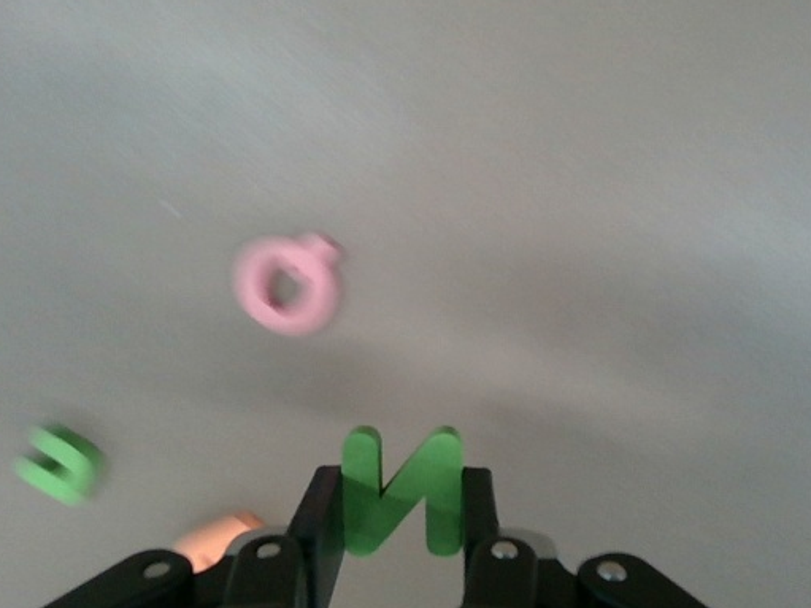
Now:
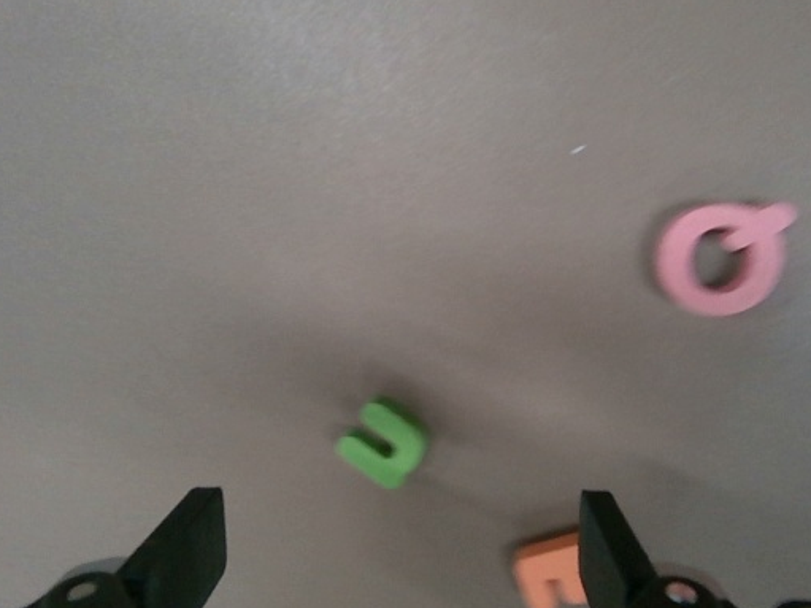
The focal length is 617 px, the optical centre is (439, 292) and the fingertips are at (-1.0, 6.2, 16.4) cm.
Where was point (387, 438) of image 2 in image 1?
[55, 457]
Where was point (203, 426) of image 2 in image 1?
out of view
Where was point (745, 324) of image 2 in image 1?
[312, 339]
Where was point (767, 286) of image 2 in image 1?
[326, 309]
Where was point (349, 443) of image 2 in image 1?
[25, 465]
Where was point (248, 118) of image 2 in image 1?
out of view
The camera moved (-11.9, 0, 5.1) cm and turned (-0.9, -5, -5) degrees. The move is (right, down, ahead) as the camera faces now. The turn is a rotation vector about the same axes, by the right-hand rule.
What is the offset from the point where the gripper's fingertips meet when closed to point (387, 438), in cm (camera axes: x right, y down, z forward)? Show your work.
Same point in image 1: (55, 457)
Lens distortion: small
With the camera's turn undone = (55, 457) rotated by (0.9, 5, 5) degrees = (116, 409)
Shift in x = 116 - 387 = -271 px
Pixels from centre = 116 - 439 = -323 px
Depth = (focal length · move right - pixels from centre · move ahead) / shift = (617 · (-11.9) - (-323) · 5.1) / (-271) = (-7342.3 - (-1647.3)) / (-271) = -5695 / (-271) = 21.0 cm
Right of the camera = (x - centre x) · depth / focal length = (387 - 439) · 21.0 / 617 = -1.8 cm
Down from the camera = (y - centre y) · depth / focal length = (438 - 292) · 21.0 / 617 = 5.0 cm
From the fingertips = (right, down, depth) - fingertips = (-1.8, 5.0, 21.0) - (-1.0, 6.2, 16.4) = (-0.8, -1.2, 4.6) cm
Between the fingers? no
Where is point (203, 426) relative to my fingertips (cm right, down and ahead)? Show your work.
Same point in image 1: out of view, so can't triangulate
Depth by eye ≈ 21.6 cm
Right of the camera = (x - centre x) · depth / focal length = (203 - 439) · 21.6 / 617 = -8.3 cm
Down from the camera = (y - centre y) · depth / focal length = (426 - 292) · 21.6 / 617 = 4.7 cm
From the fingertips = (right, down, depth) - fingertips = (-8.3, 4.7, 21.6) - (-1.0, 6.2, 16.4) = (-7.3, -1.5, 5.2) cm
Between the fingers? no
